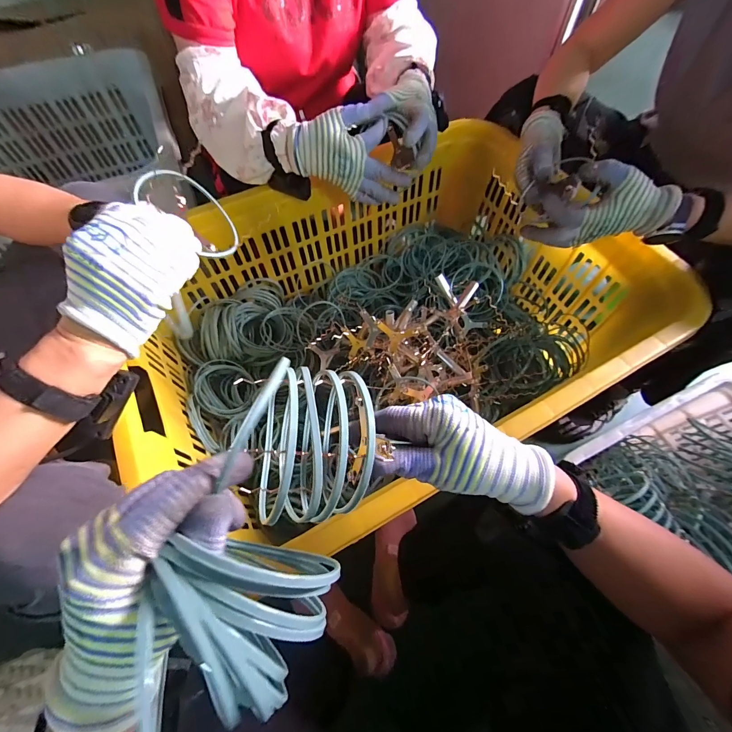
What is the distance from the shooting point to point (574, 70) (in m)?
0.58

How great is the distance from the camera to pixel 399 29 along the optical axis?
2.036 ft

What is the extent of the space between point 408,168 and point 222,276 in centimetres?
41.5

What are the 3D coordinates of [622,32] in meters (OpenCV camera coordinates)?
(0.404, -0.525, 0.544)

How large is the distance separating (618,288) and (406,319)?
14.36 inches

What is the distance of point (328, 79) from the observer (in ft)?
2.27

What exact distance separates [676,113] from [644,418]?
513mm

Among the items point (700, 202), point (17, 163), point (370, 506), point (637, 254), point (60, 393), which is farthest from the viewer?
point (17, 163)

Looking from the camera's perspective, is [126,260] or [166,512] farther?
[126,260]

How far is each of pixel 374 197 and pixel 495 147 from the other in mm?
306

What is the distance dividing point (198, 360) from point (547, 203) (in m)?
0.68

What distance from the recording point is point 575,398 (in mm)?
417

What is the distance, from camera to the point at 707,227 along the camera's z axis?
46.7cm

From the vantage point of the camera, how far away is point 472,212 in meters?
0.81

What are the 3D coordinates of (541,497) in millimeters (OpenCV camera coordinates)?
(132, 99, 255)

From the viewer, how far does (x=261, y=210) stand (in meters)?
0.64

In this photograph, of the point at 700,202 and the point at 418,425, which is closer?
the point at 418,425

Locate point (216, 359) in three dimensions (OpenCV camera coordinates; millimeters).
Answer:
(-300, -12, 688)

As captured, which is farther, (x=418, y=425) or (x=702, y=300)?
(x=702, y=300)

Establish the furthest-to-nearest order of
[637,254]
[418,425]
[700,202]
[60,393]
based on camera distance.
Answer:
[637,254] > [700,202] > [60,393] > [418,425]

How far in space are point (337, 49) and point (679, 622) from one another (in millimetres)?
919

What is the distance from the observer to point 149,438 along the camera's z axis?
433 mm

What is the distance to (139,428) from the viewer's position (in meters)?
0.42
